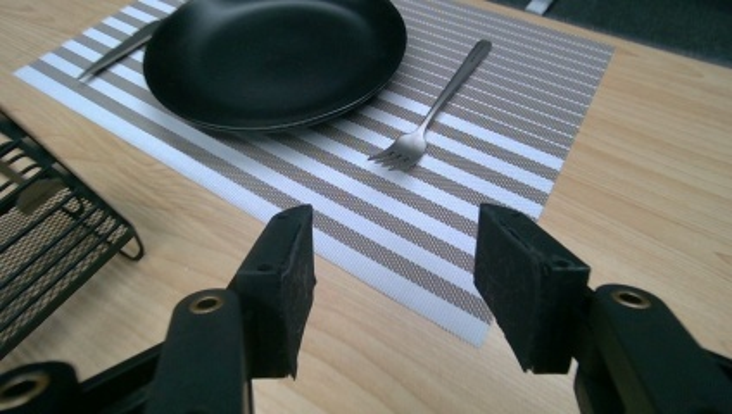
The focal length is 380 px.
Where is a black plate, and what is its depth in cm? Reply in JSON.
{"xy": [259, 64], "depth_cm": 31.7}
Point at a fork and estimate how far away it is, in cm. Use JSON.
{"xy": [399, 157], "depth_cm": 26.8}
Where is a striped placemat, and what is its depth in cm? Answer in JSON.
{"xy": [394, 218], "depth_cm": 24.2}
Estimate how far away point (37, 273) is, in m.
0.207
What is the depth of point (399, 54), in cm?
29.1
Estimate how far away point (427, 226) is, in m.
0.238
